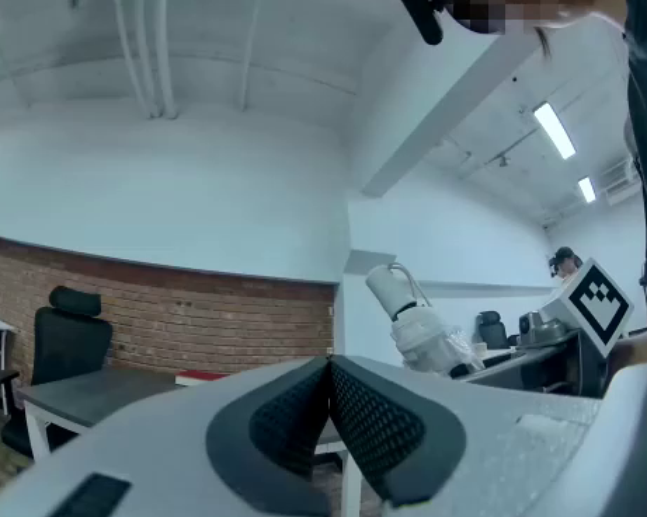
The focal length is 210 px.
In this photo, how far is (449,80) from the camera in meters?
0.810

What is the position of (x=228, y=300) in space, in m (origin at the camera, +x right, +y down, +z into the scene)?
(-0.694, 0.311, 1.468)

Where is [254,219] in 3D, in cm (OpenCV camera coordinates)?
(-53.4, -30.1, 158.3)

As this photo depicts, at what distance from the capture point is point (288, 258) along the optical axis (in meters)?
1.577

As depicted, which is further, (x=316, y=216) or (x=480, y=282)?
(x=480, y=282)

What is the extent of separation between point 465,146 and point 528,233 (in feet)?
9.358

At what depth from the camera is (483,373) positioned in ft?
0.421

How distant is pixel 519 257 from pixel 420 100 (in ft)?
11.472

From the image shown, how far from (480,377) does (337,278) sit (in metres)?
1.536

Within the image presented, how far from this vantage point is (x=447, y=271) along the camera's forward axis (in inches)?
82.07

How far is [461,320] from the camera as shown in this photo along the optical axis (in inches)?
85.55

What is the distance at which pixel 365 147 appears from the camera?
1705 mm

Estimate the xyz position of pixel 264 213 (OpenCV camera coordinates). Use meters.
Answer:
(-0.468, -0.353, 1.622)

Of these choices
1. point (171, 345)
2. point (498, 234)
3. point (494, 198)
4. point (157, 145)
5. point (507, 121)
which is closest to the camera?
point (171, 345)

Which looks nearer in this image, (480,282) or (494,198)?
(480,282)

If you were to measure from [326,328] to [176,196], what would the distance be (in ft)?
5.147

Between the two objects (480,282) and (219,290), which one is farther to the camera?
(480,282)

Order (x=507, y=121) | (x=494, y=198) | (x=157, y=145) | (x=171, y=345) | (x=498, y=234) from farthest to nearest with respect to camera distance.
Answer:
(x=494, y=198) → (x=498, y=234) → (x=507, y=121) → (x=157, y=145) → (x=171, y=345)

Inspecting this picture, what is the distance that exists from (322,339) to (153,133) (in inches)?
93.74

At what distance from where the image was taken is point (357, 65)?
5.164 ft

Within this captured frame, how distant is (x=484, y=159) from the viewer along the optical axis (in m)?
2.409

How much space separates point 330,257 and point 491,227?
284.4 centimetres

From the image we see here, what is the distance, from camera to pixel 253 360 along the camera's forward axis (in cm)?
139.7
